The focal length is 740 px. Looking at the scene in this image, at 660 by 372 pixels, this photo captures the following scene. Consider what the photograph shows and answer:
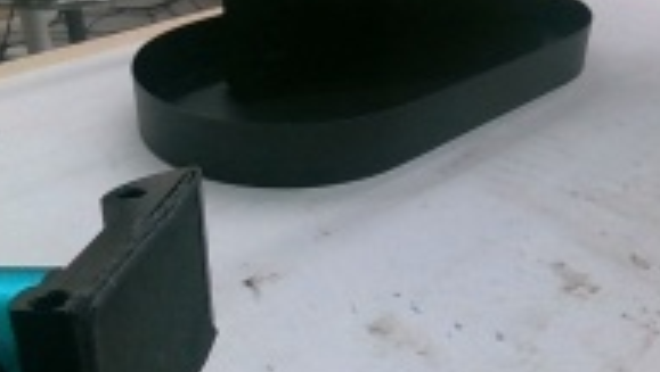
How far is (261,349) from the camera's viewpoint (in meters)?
0.237

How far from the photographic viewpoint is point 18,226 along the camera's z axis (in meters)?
0.301

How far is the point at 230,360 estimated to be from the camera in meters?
0.233

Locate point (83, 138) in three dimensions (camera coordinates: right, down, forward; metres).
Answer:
(-0.118, -0.023, 0.370)

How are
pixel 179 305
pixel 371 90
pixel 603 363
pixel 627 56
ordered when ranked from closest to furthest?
pixel 179 305, pixel 603 363, pixel 371 90, pixel 627 56

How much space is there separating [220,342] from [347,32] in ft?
0.692

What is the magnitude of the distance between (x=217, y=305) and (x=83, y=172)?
0.386 feet

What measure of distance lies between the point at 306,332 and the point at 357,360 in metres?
0.021

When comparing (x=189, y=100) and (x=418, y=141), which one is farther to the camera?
(x=189, y=100)

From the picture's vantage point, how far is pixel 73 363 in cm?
7.2

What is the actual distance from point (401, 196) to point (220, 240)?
0.262 feet

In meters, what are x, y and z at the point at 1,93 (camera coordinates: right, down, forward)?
(-0.176, -0.050, 0.416)

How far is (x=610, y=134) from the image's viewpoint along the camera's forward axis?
0.370 metres

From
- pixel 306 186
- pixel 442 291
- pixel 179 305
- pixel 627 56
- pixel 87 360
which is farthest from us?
pixel 627 56

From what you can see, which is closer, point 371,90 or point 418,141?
point 418,141

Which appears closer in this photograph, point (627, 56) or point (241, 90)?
point (241, 90)

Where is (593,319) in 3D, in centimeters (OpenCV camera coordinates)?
(9.0, 4.6, 24.7)

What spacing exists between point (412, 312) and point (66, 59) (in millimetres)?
310

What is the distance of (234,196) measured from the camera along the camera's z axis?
0.319 meters

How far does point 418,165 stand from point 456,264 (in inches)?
3.06

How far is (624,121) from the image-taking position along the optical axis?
1.259 ft

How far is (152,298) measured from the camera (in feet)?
0.282

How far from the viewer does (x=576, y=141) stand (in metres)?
0.363
